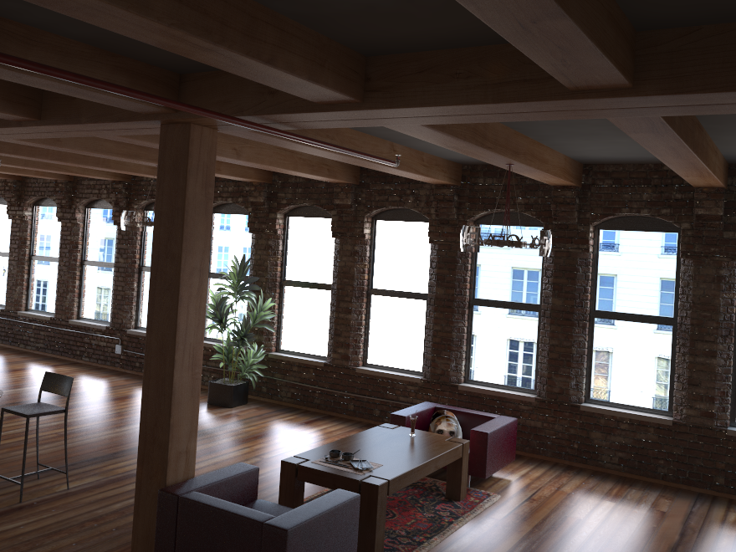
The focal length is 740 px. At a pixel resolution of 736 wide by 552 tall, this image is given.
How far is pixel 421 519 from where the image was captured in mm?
6445

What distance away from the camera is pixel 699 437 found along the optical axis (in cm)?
788

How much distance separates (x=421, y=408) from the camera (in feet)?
26.6

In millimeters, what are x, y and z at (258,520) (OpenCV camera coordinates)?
(-672, 1486, 4598)

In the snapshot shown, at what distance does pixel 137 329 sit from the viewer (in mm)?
12240

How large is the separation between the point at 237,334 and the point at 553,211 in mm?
4486

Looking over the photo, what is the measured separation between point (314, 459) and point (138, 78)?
3.29 m

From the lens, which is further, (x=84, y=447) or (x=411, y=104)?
(x=84, y=447)

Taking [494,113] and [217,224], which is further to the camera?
[217,224]

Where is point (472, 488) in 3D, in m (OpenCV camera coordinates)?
(1.01, 2.06, 7.41)

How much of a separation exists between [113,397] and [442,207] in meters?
5.22

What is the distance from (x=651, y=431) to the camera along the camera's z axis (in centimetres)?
811

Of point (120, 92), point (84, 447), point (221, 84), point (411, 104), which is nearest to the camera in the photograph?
point (120, 92)

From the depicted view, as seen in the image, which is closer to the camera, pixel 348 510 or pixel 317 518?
pixel 317 518

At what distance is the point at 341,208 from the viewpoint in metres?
9.86

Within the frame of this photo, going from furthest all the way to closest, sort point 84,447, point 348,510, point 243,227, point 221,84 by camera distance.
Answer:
point 243,227, point 84,447, point 348,510, point 221,84

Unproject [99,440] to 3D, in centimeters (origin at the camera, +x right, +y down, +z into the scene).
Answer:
(-294, 180, 816)

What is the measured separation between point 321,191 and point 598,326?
4.04m

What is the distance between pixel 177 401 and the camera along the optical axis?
5165 millimetres

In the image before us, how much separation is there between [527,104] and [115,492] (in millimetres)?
4995

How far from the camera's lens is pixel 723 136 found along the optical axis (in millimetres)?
6131

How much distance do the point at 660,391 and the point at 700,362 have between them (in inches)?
22.5

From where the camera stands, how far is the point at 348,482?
5.71m
